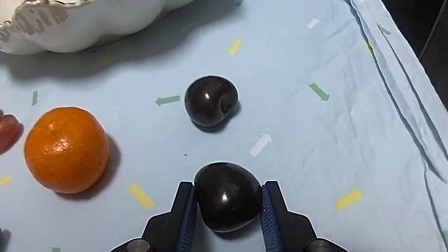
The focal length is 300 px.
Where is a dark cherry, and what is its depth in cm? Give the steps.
Location: (227, 192)
Endpoints: (218, 162), (238, 228)
Span in pixels = √((238 − 218)² + (228 − 162)²) = 69 px
Actual span ≈ 2.7 cm
Depth = focal length × actual span / span in pixels = 300 × 2.7 / 69 = 11.7 cm
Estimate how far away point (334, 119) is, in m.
0.16
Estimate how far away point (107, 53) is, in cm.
21.1
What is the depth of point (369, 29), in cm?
20.6
